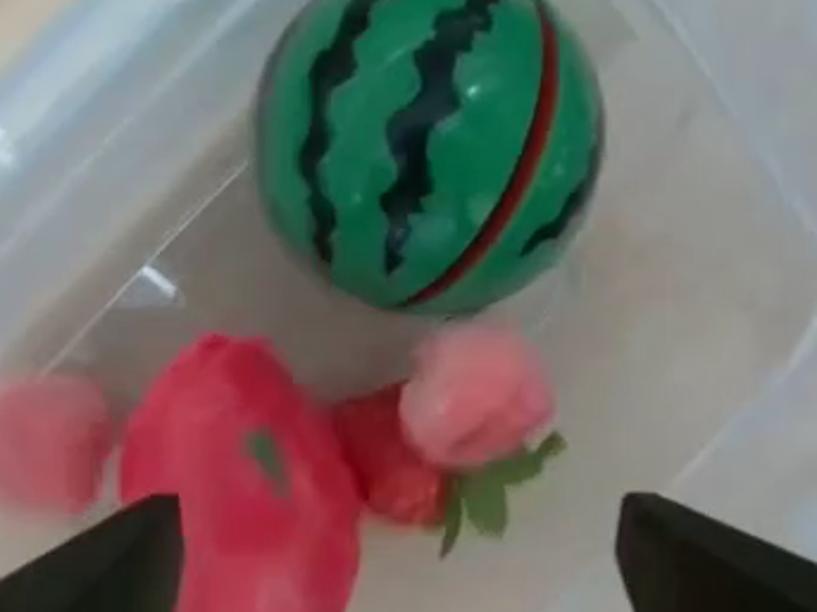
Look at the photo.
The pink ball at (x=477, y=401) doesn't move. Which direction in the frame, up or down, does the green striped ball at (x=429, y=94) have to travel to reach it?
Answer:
Down
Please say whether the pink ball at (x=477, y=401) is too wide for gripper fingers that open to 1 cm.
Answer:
Yes
